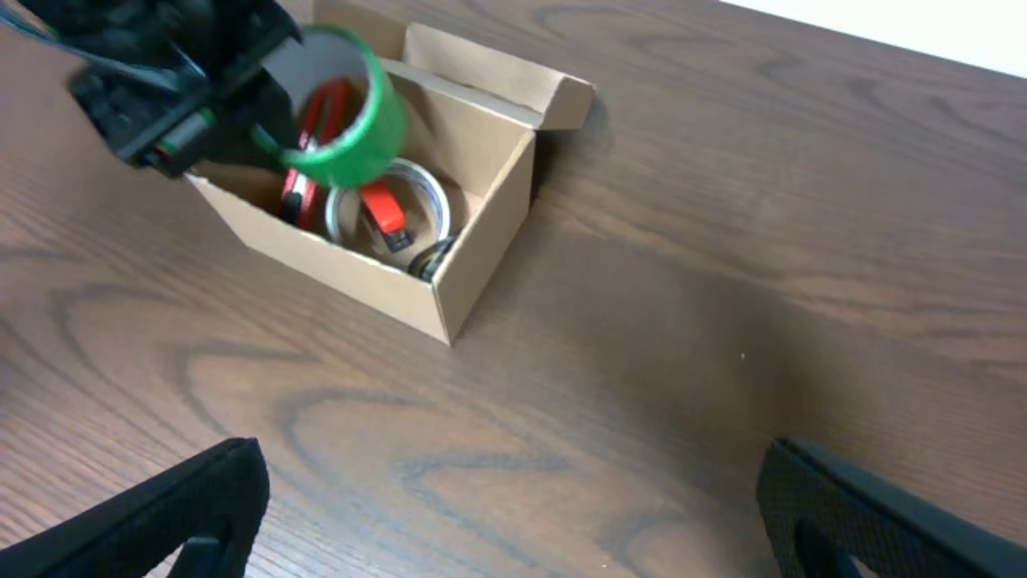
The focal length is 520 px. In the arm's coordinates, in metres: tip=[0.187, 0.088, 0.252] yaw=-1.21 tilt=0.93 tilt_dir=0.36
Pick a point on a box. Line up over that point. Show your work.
Box: at (487, 97)
Where the gripper would land: (509, 545)
Offset right in the picture: about -0.018 m
Offset up in the picture: about 0.280 m
Picture right, in the arm's axes = (cos(yaw), sin(yaw)) = (cos(-1.21), sin(-1.21)) = (0.353, -0.936)
Picture up, in the arm's axes = (-sin(yaw), cos(yaw)) = (0.936, 0.353)
Move = offset right * picture right + offset up * picture up = -0.018 * (0.353, -0.936) + 0.280 * (0.936, 0.353) = (0.256, 0.116) m
New position = tip + move = (0.187, 0.088) + (0.256, 0.116) = (0.443, 0.204) m
Length of the move = sqrt(0.256^2 + 0.116^2) = 0.281 m
Lined up to begin with (within 0.02 m)? 0.281 >= 0.02, so no
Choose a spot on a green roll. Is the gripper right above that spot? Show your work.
Green roll: at (332, 55)
Where the gripper would land: (509, 545)
Offset right in the picture: about -0.106 m
Offset up in the picture: about 0.254 m
Picture right, in the arm's axes = (cos(yaw), sin(yaw)) = (cos(-1.21), sin(-1.21)) = (0.353, -0.936)
Picture up, in the arm's axes = (-sin(yaw), cos(yaw)) = (0.936, 0.353)
Move = offset right * picture right + offset up * picture up = -0.106 * (0.353, -0.936) + 0.254 * (0.936, 0.353) = (0.200, 0.189) m
New position = tip + move = (0.187, 0.088) + (0.200, 0.189) = (0.387, 0.277) m
Length of the move = sqrt(0.200^2 + 0.189^2) = 0.275 m
Lined up (within 0.02 m)? 0.275 >= 0.02, so no
